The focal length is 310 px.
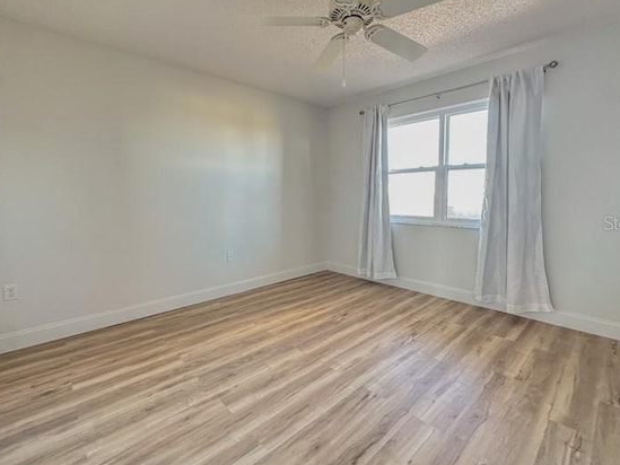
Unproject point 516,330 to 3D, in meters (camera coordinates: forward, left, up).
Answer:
(2.60, -1.79, -0.84)

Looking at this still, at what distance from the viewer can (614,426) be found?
151 centimetres

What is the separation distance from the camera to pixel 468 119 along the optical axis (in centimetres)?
315

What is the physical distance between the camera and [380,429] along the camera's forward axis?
1557 millimetres

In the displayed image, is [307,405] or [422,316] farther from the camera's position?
[422,316]

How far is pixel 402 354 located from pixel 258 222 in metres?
2.38

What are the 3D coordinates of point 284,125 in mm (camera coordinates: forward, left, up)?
(4094, 334, 1422)

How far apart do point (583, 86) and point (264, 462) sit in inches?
135

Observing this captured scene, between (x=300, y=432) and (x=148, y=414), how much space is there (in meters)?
0.83

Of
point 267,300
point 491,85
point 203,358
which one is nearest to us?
point 203,358

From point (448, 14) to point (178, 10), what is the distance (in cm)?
191

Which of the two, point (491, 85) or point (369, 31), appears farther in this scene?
point (491, 85)

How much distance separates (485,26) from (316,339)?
279 cm

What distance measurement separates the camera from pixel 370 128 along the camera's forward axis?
153 inches

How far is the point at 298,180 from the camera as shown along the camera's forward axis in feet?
14.3

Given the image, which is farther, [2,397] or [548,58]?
[548,58]

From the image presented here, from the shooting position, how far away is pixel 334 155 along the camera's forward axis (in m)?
4.53

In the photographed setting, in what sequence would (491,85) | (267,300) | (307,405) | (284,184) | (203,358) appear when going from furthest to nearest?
(284,184) > (267,300) > (491,85) > (203,358) > (307,405)

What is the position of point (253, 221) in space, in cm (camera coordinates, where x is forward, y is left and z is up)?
(390, 69, 14)

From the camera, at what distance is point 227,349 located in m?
2.42

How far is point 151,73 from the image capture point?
297 cm

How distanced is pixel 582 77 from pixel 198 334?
383cm

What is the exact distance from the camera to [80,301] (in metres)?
2.76
